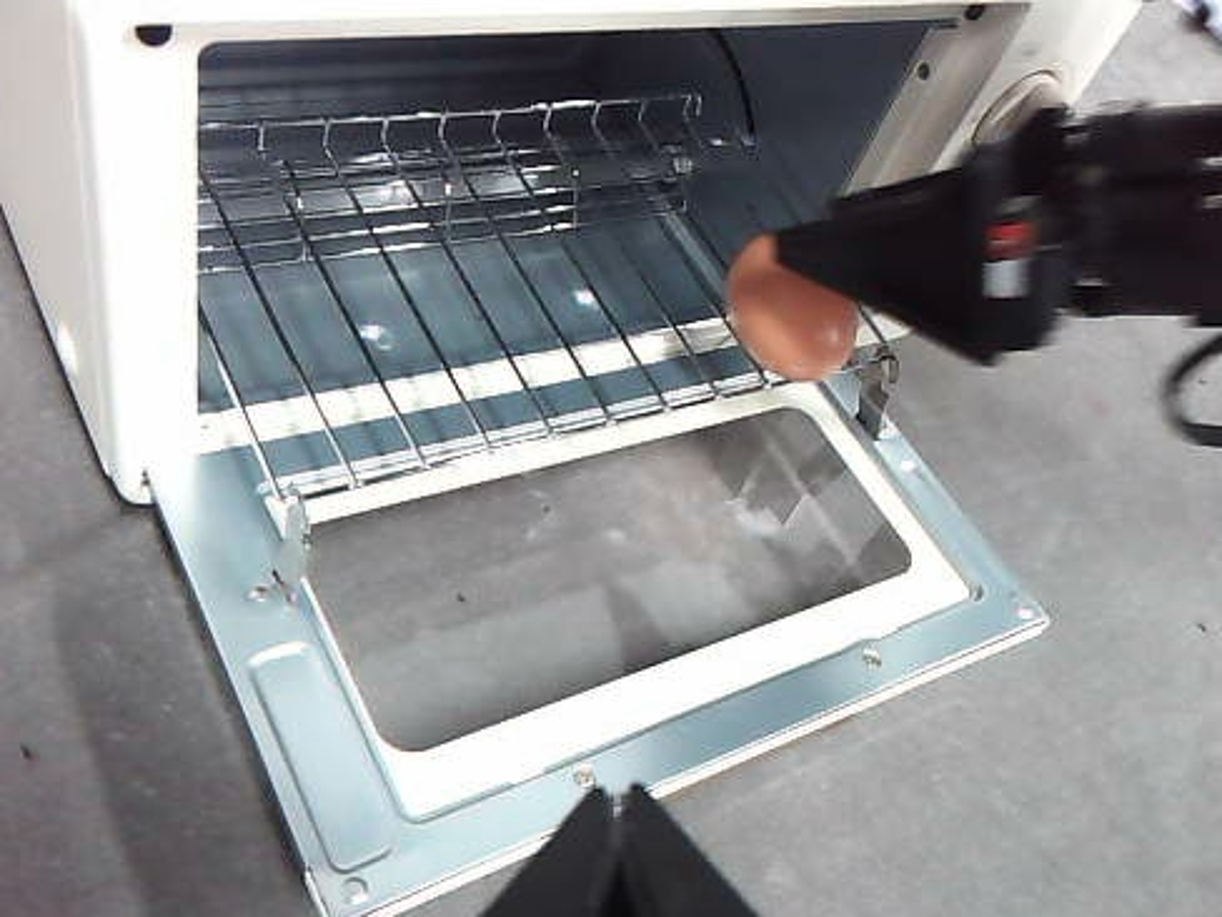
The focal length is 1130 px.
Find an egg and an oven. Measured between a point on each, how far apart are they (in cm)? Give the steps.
Egg: pixel (795, 316), depth ≈ 40.9 cm
Oven: pixel (28, 144), depth ≈ 32.9 cm
Offset across the image ≈ 23.6 cm
Depth offset = 40.9 − 32.9 = 8.0 cm
Straight-line distance = √(offset across the image² + depth offset²) = √(23.6² + 8.0²) = 24.9 cm
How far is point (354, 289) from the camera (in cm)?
47.2
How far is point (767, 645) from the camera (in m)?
0.429
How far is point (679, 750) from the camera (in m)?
0.400
